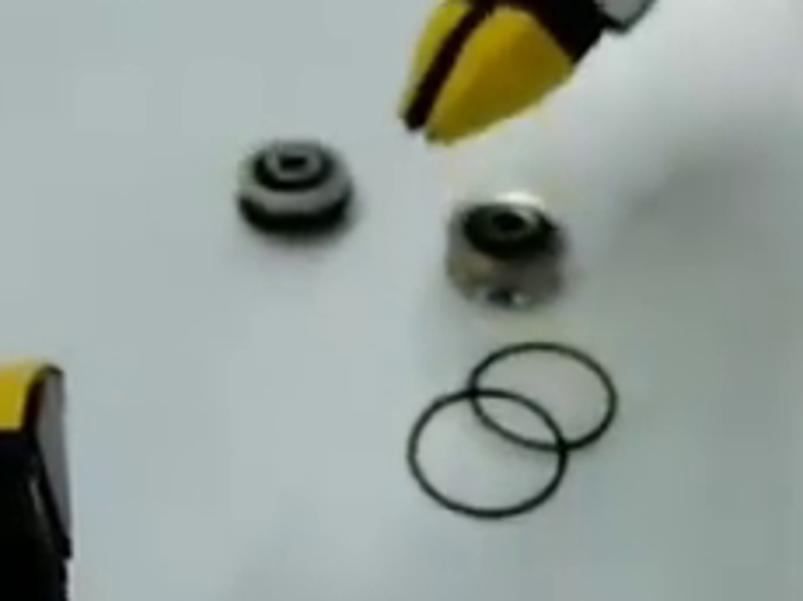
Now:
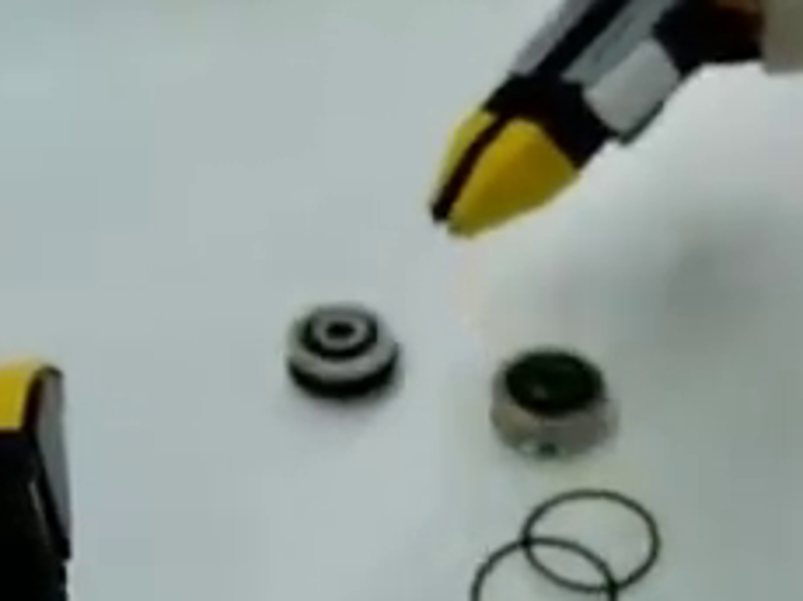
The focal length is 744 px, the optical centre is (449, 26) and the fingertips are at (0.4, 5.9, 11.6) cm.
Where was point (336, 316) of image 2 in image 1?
[290, 150]
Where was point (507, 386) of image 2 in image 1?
[464, 229]
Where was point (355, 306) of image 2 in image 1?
[310, 142]
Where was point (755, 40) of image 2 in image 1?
out of view
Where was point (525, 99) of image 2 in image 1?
out of view
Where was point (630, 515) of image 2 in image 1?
[586, 373]
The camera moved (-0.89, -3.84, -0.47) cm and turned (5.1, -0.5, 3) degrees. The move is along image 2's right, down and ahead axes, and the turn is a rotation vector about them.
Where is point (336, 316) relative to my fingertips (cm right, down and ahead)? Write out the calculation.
In image 1: (290, 150)
Lens distortion: too large to triangulate
Depth by eye ~ 27.2 cm
Right of the camera ~ -4.4 cm
Down from the camera ~ 11.3 cm
Offset = (right, down, depth) - fingertips = (-4.4, 11.3, 27.2) - (0.4, 5.9, 11.6) = (-4.8, 5.4, 15.6) cm
Would the fingertips close on that exact spot? no
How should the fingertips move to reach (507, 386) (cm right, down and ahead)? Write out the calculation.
In image 1: (464, 229)
Lens distortion: too large to triangulate
Depth by eye ~ 24.0 cm
Right of the camera ~ 2.0 cm
Down from the camera ~ 12.7 cm
Offset = (right, down, depth) - fingertips = (2.0, 12.7, 24.0) - (0.4, 5.9, 11.6) = (1.6, 6.8, 12.4) cm
Would the fingertips close on that exact spot? no
